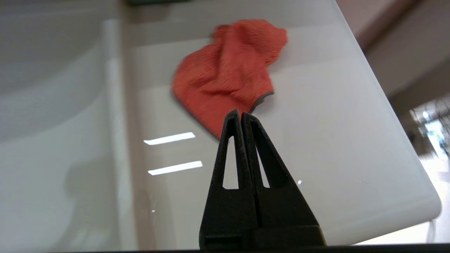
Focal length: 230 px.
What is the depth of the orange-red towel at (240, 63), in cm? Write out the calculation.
True size ≈ 17.2 cm
Edge pixels: (190, 112), (278, 28)
Size in the image = √((278 - 190)² + (112 - 28)²) = 122 px
Distance from the camera = focal length · true size / size in the image = 230 · 17.2 / 122 = 32.4 cm
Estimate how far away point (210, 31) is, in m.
0.357
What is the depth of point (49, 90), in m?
0.337
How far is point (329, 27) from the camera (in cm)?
38.3
